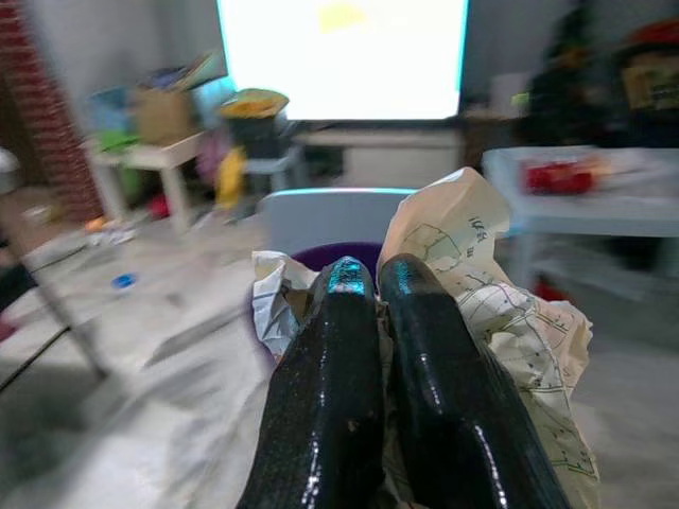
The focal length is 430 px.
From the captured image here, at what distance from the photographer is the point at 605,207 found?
99.1 centimetres

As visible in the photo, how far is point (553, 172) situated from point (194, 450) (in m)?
1.10

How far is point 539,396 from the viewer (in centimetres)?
8.1

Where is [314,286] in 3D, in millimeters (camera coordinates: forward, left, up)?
(104, 5, -9)

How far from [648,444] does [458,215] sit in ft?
3.77

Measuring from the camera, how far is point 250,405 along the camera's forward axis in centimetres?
112.4

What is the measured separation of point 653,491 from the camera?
2.836ft

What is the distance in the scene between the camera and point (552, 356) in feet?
0.26

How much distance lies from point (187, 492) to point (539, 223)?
3.283 ft

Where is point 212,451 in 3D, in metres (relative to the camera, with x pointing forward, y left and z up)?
(1.024, 0.293, -0.481)

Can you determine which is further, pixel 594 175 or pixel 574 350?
pixel 594 175

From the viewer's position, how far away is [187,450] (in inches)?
40.57

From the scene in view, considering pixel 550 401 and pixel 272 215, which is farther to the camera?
pixel 272 215

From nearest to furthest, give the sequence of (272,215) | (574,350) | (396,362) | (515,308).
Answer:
(396,362) < (515,308) < (574,350) < (272,215)

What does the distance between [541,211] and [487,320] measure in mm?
1013

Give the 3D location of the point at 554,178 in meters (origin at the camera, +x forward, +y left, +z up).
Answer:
(1.036, -0.535, 0.176)

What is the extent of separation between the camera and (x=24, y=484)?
3.231 ft

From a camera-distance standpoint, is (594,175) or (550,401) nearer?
(550,401)

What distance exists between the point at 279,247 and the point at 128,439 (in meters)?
0.67

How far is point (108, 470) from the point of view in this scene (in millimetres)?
1001

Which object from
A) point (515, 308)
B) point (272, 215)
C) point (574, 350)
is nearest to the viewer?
point (515, 308)

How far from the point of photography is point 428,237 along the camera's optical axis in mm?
115
